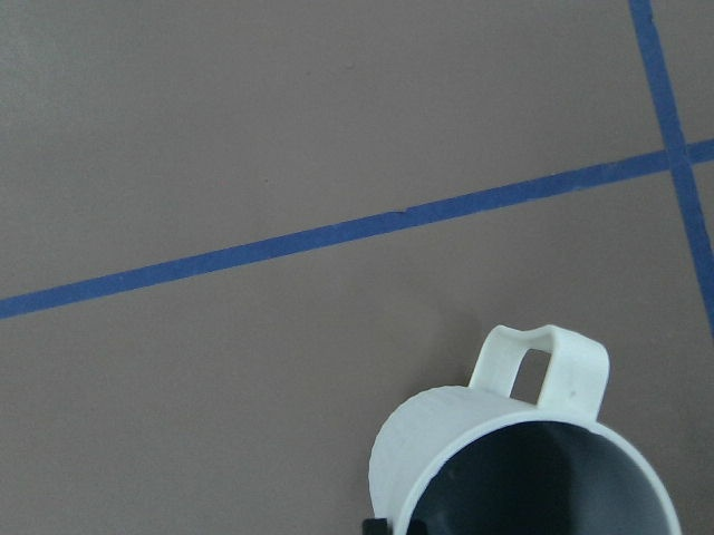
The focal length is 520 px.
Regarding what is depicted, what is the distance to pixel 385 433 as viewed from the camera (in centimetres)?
22.6

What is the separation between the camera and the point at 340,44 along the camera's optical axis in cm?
26.1

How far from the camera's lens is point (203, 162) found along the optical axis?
0.871ft

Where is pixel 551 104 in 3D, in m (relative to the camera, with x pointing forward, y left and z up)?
(0.253, -0.095, 0.081)

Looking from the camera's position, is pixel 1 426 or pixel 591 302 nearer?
pixel 591 302

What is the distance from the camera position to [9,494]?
0.270 metres

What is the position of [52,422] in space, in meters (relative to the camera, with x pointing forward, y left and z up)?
(0.269, 0.158, -0.079)

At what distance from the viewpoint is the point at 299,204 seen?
0.261 m

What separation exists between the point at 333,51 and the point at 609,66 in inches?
5.34

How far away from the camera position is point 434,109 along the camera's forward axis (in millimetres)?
257

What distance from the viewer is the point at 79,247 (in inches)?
10.61

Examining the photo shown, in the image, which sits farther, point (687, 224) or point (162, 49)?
point (162, 49)

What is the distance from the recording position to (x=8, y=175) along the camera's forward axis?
0.273 metres

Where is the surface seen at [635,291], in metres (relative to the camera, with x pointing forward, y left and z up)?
(0.248, -0.133, -0.010)

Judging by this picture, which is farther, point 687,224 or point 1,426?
point 1,426

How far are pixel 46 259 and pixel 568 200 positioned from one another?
267 millimetres

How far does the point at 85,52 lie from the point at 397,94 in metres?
0.165

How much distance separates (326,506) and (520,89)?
0.745ft

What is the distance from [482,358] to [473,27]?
16.3 centimetres

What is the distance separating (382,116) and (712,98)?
159 millimetres

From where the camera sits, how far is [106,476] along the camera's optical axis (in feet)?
0.874
